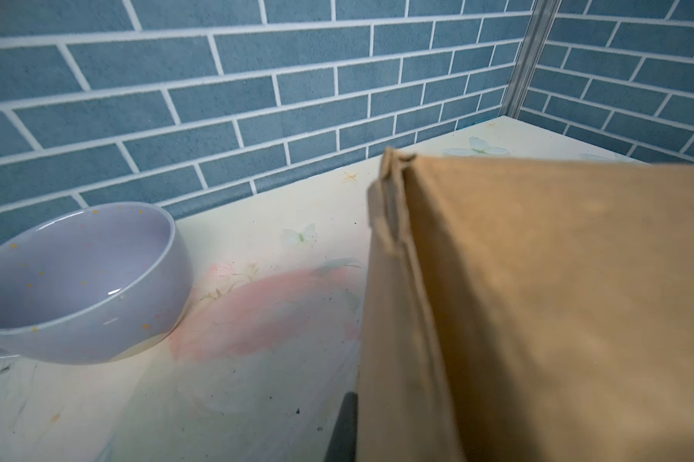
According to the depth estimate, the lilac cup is 227 mm from the camera.
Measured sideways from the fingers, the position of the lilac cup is 236 mm to the left.
